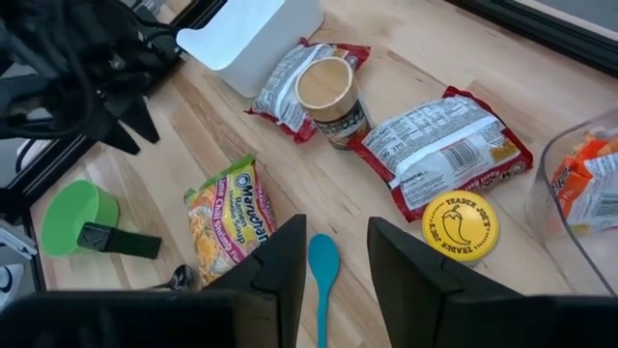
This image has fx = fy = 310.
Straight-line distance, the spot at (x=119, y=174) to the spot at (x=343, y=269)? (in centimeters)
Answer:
42.3 centimeters
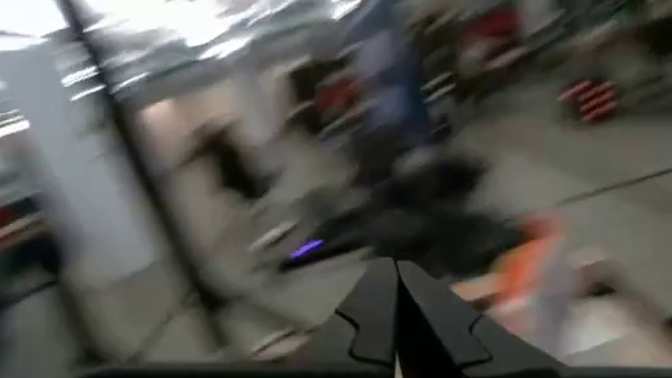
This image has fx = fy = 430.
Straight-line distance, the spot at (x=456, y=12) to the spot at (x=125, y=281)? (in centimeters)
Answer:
378.1 centimeters
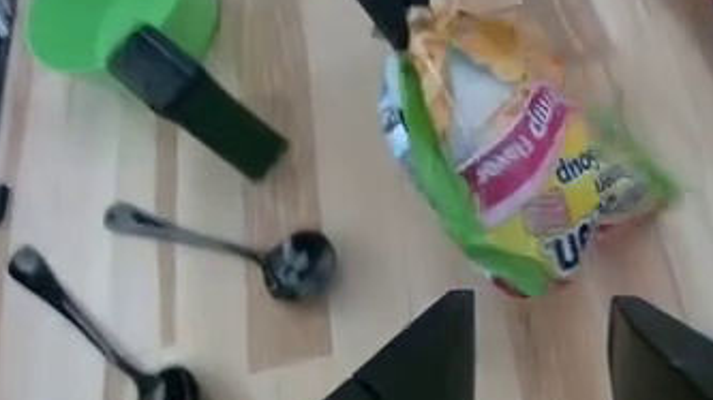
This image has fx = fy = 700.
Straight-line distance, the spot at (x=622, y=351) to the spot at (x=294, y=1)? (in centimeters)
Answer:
39.7 centimeters
